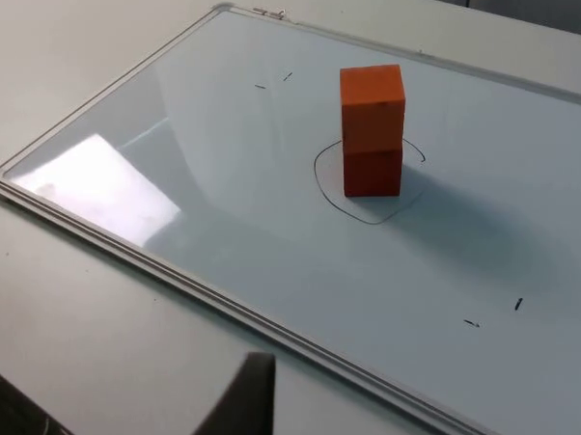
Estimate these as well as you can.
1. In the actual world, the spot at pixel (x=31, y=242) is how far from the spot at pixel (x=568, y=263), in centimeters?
45.3cm
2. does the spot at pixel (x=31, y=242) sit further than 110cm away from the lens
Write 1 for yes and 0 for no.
0
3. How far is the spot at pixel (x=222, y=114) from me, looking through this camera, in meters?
0.629m
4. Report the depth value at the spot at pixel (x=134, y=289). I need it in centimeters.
48.3cm
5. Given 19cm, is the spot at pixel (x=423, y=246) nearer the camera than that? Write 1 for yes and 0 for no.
0
